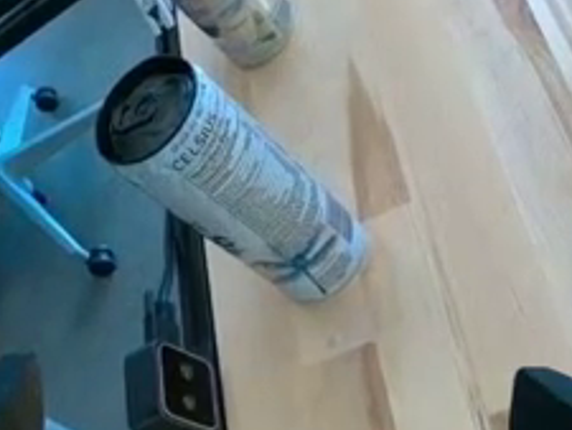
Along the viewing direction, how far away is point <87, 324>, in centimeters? Roughly 176.2 centimeters from the viewpoint.
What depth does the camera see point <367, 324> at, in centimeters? 43.7 centimeters or so.
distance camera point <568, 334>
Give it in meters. Roughly 0.380 meters.
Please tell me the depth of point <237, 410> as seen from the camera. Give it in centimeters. Point <237, 410> sits about 45.5 centimeters away.
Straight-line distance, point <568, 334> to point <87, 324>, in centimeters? About 150.3 centimeters.
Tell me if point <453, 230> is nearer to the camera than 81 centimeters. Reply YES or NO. YES
